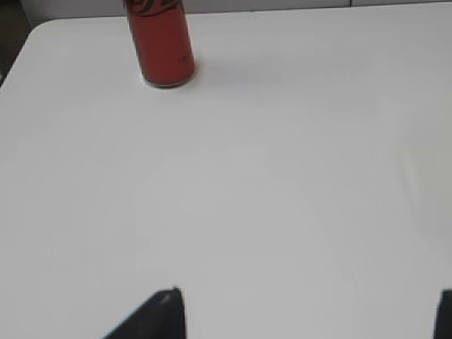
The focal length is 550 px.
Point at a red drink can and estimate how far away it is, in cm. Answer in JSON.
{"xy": [154, 9], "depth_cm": 50.8}
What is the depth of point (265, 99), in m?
0.57
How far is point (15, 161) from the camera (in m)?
0.50
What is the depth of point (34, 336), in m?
0.38
